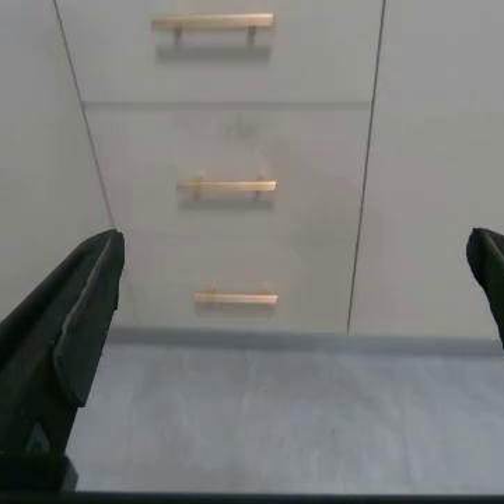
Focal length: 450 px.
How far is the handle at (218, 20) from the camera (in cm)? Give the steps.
Actual span ≈ 14.7 cm
Edges: (151, 22), (273, 20)
Span in pixels = √((273 − 151)² + (22 − 20)²) = 122 px
Distance from the camera = focal length × actual span / span in pixels = 450 × 14.7 / 122 = 54.2 cm
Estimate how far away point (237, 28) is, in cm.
55.2
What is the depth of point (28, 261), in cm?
81.2
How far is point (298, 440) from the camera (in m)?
0.80
